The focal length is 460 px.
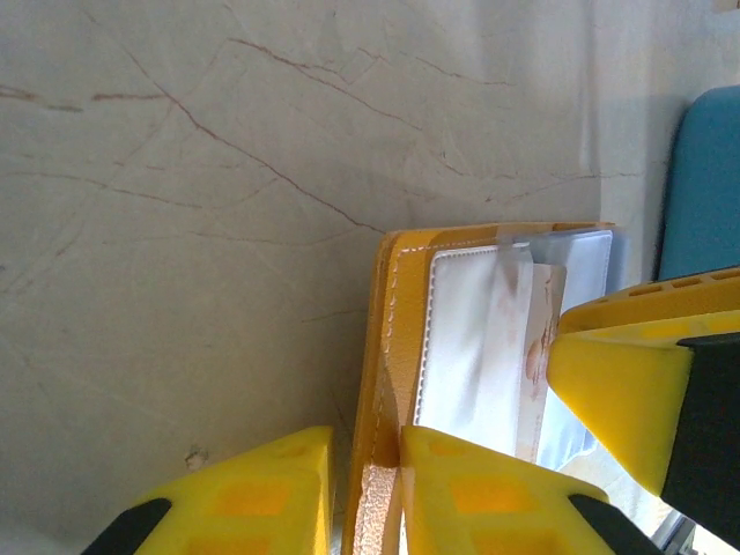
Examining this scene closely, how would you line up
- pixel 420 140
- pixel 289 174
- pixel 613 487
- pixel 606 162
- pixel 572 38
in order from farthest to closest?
pixel 613 487 → pixel 606 162 → pixel 572 38 → pixel 420 140 → pixel 289 174

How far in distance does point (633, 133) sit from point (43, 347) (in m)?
0.231

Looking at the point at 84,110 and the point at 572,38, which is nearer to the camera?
the point at 84,110

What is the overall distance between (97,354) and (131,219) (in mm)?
21

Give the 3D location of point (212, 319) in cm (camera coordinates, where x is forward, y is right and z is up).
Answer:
(7.9, -2.6, -0.7)

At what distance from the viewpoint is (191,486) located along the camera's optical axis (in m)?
0.067

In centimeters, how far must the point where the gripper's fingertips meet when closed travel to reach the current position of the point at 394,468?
0.9

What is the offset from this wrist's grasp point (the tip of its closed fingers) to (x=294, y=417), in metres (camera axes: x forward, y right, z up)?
(0.002, -0.015, 0.006)

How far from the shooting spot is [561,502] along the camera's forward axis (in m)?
0.061

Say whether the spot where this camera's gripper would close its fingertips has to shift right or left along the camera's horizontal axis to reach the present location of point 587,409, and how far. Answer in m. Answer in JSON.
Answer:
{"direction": "right", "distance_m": 0.056}

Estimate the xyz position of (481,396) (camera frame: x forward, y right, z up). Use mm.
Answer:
(127, 33, -33)

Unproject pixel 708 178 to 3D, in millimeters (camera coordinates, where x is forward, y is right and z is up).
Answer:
(236, 181, 53)

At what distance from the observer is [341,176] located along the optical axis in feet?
0.306

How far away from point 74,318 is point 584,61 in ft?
0.572

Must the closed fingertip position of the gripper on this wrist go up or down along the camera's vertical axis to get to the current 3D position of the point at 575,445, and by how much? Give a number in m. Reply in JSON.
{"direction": "down", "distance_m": 0.032}

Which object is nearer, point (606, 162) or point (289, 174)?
point (289, 174)

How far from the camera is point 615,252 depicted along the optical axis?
0.191 meters

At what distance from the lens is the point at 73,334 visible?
0.211ft

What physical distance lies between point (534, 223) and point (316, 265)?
0.250 feet

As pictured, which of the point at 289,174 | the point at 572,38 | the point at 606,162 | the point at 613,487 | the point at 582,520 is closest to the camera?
the point at 582,520

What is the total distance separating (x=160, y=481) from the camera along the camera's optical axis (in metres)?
0.077

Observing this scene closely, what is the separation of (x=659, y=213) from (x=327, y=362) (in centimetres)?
23.7

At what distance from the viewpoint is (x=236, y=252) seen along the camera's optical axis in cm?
8.0

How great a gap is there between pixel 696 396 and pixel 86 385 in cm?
11.3

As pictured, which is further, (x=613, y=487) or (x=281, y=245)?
(x=613, y=487)

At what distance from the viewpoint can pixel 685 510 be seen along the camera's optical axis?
0.316 feet

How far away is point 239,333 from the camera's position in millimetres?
83
